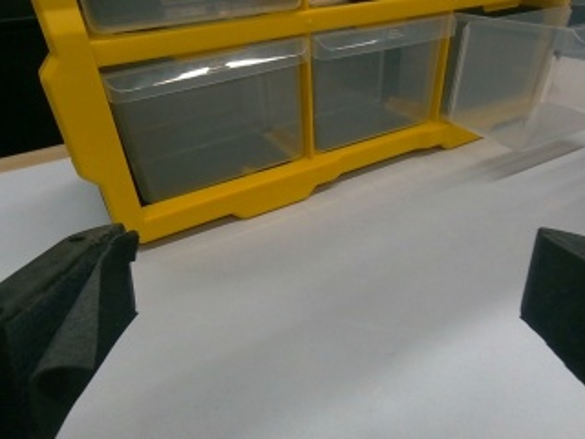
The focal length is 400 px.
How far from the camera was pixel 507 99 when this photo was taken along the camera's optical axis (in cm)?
28.0

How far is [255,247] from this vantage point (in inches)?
9.65

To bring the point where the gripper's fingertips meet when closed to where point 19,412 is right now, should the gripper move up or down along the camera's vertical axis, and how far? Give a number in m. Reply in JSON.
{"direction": "down", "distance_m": 0.021}

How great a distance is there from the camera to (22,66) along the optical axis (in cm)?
98.2

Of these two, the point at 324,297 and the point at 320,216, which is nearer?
the point at 324,297

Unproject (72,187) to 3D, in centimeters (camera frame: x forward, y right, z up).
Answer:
(32.4, -18.2, 2.6)

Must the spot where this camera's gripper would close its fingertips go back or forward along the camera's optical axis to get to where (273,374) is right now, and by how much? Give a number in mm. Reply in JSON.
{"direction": "forward", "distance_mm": 57}

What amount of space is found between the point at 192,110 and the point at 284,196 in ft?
0.28

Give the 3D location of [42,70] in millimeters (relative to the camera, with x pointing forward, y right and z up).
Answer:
(185, -118, 71)

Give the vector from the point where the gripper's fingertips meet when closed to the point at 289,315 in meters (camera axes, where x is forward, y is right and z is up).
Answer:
(0.085, -0.009, -0.040)

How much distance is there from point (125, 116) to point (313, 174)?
0.13 meters

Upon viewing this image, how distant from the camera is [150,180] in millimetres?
235

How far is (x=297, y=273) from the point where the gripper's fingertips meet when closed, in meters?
0.11

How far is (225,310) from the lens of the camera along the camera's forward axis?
0.20 metres

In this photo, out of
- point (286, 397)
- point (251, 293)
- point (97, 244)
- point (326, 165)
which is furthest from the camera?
point (326, 165)

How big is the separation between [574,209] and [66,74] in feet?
1.01

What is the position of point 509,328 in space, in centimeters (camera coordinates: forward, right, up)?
(18.6, 10.1, -5.1)

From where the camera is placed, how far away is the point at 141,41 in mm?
194

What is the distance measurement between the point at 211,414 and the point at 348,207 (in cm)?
16.5

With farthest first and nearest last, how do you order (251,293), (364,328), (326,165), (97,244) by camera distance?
(326,165) > (251,293) > (364,328) > (97,244)

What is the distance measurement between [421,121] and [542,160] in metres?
0.10

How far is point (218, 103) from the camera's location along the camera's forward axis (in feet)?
0.77

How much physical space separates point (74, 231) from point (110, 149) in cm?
9.4

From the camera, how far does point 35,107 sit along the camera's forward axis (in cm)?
103.5

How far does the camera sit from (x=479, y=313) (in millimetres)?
194

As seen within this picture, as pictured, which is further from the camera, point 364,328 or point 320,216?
point 320,216
